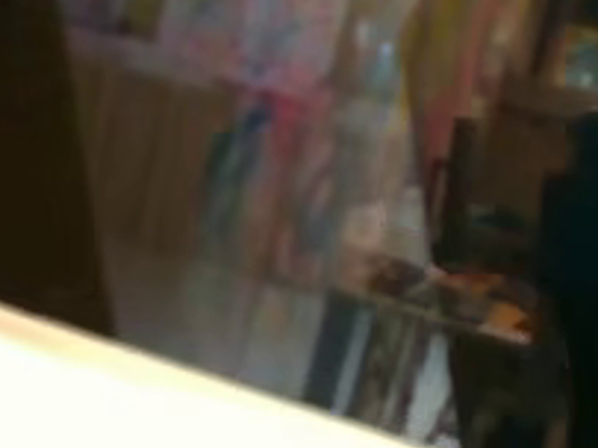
<question>Depth to the surface at x=237, y=225, please. Roughly is fine.</question>
<answer>54 centimetres</answer>
<question>Estimate the camera's range to the surface at x=231, y=257. Roughly is fine.</question>
<answer>54 centimetres</answer>
<question>Need depth of the surface at x=228, y=396 from the camera. Roughly is fine.</question>
<answer>54 centimetres</answer>
<question>what depth is the surface at x=272, y=361 at
Roughly is fine.</question>
<answer>54 centimetres</answer>
<question>Can you estimate how far the surface at x=248, y=4 is from the surface at x=272, y=361? Roughly is fine.</question>
<answer>19 centimetres</answer>
